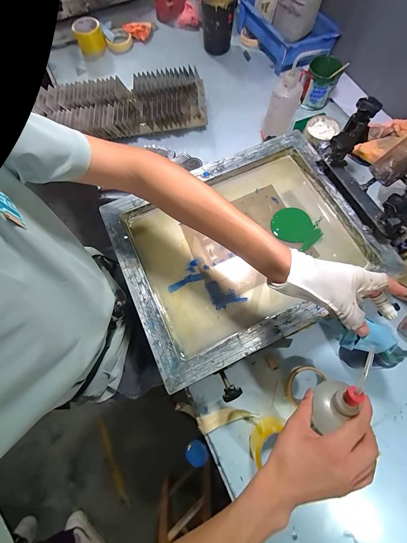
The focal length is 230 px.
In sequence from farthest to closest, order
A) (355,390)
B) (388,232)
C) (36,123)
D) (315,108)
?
(315,108)
(388,232)
(355,390)
(36,123)

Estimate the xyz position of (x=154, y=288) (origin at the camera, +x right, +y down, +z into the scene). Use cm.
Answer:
(-9.8, 3.4, 46.8)

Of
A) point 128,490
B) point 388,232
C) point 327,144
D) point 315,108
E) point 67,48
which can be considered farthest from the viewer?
point 128,490

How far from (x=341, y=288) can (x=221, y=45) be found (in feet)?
3.340

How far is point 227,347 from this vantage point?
0.407 meters

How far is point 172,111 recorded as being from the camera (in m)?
0.666

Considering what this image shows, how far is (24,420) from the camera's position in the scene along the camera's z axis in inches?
9.97

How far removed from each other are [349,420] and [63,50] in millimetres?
1386

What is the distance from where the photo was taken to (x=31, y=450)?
3.731ft

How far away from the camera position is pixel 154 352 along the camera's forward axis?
40.6cm

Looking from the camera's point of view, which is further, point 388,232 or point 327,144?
point 327,144

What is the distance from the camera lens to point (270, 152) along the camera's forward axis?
552 millimetres

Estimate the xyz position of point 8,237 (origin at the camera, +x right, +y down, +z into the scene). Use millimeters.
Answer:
(-207, -36, 248)

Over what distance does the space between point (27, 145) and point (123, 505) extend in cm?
143.8

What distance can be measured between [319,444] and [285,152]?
0.576m

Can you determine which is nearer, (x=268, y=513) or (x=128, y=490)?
(x=268, y=513)

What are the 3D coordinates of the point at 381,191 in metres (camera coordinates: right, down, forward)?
(0.450, -0.203, 0.592)

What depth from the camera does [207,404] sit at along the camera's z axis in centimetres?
48.8

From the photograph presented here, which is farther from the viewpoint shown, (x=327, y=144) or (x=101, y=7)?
(x=101, y=7)

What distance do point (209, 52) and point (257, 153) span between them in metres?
0.652

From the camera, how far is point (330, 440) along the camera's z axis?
0.291 metres

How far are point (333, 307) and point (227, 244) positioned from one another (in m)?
0.162

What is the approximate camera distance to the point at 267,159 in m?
0.560
